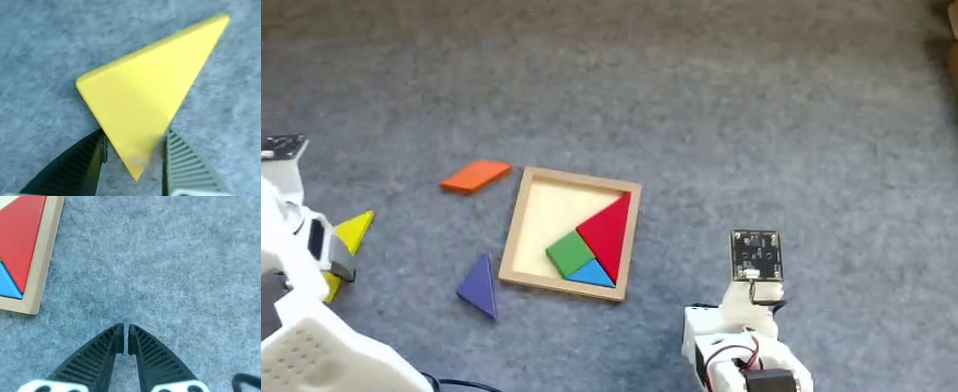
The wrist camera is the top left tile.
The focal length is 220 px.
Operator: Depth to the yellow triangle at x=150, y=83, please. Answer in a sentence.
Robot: Along the camera's viewing axis, the yellow triangle at x=150, y=83 is 4.2 in out.
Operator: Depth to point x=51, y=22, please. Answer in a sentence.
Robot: Along the camera's viewing axis, point x=51, y=22 is 3.7 in out.
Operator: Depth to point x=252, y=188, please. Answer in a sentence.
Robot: Along the camera's viewing axis, point x=252, y=188 is 5.6 in out.
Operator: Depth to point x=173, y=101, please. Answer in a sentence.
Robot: Along the camera's viewing axis, point x=173, y=101 is 4.4 in out.
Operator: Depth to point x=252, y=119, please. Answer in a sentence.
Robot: Along the camera's viewing axis, point x=252, y=119 is 4.6 in out.
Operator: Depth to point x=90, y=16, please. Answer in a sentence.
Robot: Along the camera's viewing axis, point x=90, y=16 is 3.7 in out.
